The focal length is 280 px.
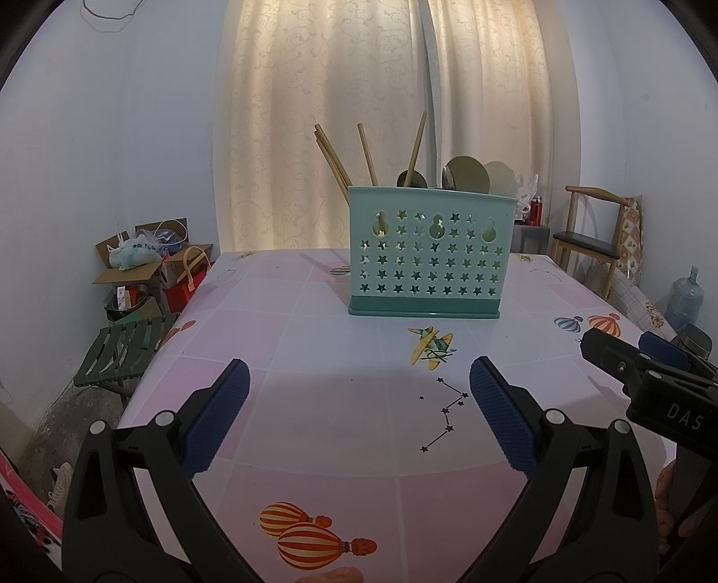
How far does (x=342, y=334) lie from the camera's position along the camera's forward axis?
11.05 inches

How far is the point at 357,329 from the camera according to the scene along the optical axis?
0.289m

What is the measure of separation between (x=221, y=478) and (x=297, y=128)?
4.936 ft

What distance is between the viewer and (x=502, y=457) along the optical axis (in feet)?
0.455

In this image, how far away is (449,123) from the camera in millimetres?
1321

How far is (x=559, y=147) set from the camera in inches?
52.08

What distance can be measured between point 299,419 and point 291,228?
139.6cm

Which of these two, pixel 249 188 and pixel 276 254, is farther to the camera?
pixel 249 188

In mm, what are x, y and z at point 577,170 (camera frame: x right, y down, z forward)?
(1338, -722, 1204)

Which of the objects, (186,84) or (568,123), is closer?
(186,84)

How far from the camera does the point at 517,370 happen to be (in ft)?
0.714

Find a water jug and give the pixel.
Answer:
[685,298]

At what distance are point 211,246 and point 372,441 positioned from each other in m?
1.288

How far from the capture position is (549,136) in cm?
135.2

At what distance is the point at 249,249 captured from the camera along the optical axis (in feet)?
4.728

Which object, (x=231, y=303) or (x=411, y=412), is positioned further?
(x=231, y=303)

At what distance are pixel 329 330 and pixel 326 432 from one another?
13.0 cm

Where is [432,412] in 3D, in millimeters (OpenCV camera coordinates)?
(52, 91, 183)
